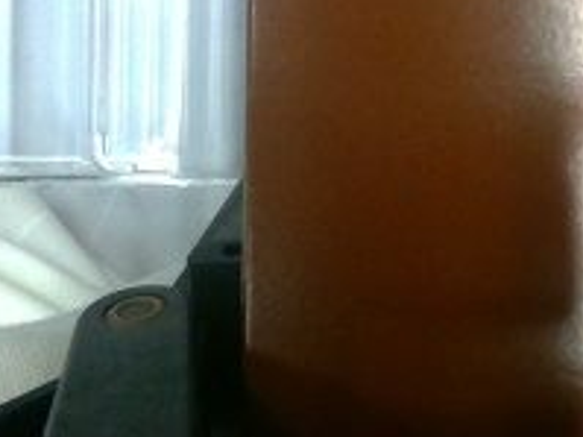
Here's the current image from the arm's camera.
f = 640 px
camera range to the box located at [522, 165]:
2.4 in
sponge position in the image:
sponge not found
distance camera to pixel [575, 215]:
2.4 in
